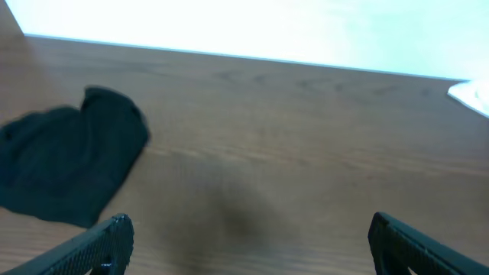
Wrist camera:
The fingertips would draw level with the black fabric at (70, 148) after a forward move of 24.1 centimetres.
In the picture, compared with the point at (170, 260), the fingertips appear higher.
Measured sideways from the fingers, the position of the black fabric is 25.4 centimetres to the left.
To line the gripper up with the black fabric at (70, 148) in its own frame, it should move 25.4 centimetres to the left and 9.8 centimetres down.
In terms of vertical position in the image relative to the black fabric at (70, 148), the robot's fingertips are further down.
